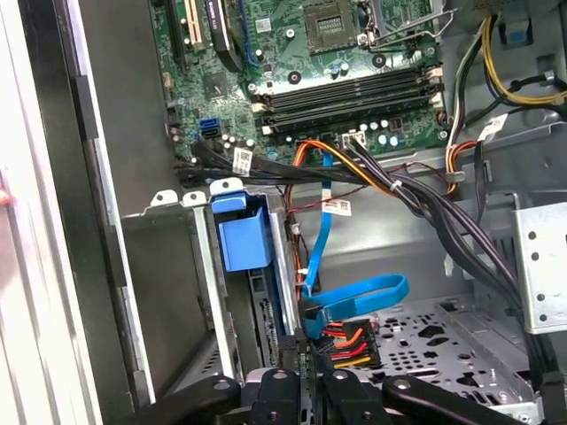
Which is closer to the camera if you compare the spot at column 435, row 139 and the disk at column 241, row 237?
disk at column 241, row 237
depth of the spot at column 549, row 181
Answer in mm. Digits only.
189
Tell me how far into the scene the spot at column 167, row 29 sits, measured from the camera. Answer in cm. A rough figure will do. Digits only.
32
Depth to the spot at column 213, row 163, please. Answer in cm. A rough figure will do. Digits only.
27
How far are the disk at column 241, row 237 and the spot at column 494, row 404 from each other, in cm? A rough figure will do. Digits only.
16
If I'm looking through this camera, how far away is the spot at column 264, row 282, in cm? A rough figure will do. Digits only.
19
